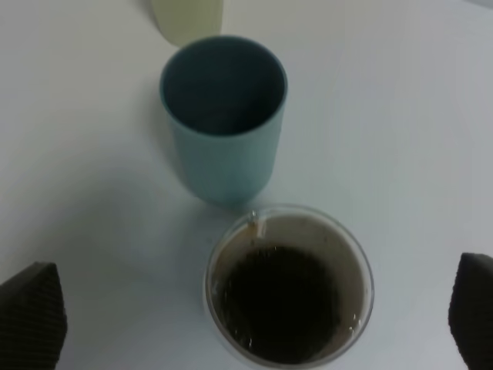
Are the gripper fingertips closer than 7cm to the cup @ 290,285? Yes or no?
=> no
Which way should I jog the tool to line it up with the brown beverage @ 281,300, left or right? Reply in plain English.
=> Going by the photo, right.
What is the forward (approach-axis) distance from the jaw tips to the brown beverage @ 281,300 (cm)? Reply in plain English.
=> 10.8cm or so.
